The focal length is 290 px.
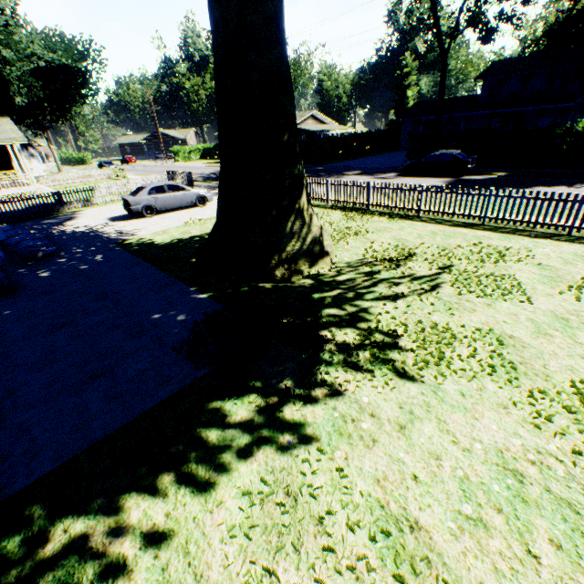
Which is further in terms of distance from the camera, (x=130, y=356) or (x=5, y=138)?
(x=5, y=138)

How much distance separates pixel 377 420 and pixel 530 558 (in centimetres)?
181

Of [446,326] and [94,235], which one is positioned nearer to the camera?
[446,326]

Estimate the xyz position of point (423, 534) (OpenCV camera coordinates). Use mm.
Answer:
(1294, 2377, 2865)

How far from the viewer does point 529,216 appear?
10.2 meters

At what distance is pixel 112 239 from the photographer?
42.0 ft

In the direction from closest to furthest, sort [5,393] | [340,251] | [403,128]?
[5,393] < [340,251] < [403,128]

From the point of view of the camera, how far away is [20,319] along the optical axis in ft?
23.4

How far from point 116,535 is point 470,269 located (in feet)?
28.9

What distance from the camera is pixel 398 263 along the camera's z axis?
8422 mm

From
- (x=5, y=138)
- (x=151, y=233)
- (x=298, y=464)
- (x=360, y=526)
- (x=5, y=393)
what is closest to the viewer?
(x=360, y=526)

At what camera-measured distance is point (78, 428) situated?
423 centimetres

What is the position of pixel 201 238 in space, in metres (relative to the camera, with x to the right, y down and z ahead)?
(-3.75, -2.20, 12.05)

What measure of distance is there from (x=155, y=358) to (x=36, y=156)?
50.5 meters

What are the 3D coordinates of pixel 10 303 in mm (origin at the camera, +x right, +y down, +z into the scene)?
(-7664, 311, 7949)

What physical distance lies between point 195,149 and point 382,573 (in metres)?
68.1

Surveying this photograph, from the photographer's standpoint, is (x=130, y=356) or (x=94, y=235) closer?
(x=130, y=356)

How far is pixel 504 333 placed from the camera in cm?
545

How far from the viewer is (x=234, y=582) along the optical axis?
8.68 feet

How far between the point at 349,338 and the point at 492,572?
348cm

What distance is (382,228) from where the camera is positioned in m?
11.6

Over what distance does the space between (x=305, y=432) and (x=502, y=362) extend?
3395 millimetres

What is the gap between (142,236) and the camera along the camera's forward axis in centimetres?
1288
